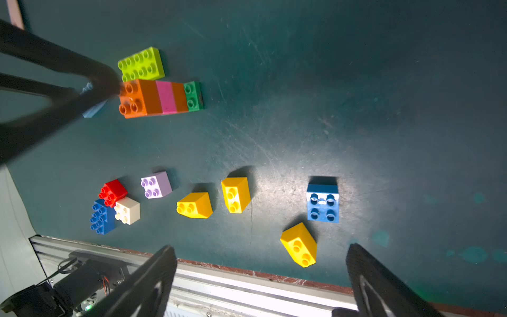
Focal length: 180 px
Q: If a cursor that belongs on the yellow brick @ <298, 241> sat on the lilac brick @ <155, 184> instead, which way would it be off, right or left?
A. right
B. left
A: B
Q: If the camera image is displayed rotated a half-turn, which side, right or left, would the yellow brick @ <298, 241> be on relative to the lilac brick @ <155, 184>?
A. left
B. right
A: A
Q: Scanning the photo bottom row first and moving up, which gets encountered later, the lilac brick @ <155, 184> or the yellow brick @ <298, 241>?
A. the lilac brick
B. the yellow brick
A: A
